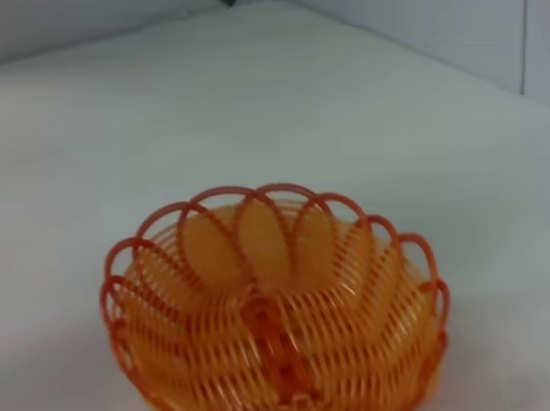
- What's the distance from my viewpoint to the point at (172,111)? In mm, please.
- Close to 650 mm.
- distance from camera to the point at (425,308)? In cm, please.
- 33.6 cm from the camera.
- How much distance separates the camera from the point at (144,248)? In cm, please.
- About 38.9 cm.
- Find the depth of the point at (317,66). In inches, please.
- Somewhere near 27.7 in.
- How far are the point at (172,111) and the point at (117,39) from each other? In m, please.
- 0.225 m
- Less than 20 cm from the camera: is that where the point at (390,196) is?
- no
